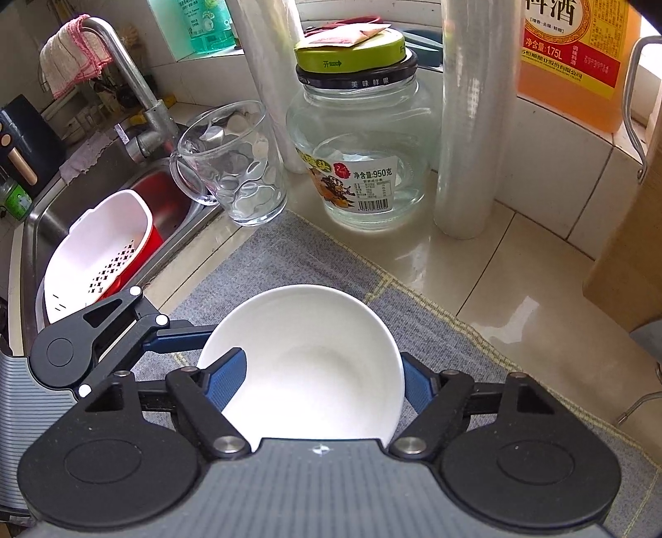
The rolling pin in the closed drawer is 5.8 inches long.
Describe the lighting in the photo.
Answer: The scene is brightly lit, with shiny reflections on the tiled counter.
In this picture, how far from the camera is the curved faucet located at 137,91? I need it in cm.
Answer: 31.1 cm.
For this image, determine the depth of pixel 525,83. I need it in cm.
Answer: 14.5 cm.
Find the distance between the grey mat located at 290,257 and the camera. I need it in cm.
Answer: 24.9 cm.
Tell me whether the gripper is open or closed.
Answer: Open, around a white bowl
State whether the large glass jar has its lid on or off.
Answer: The glass jar has its lid on.
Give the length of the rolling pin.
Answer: 5.8 inches
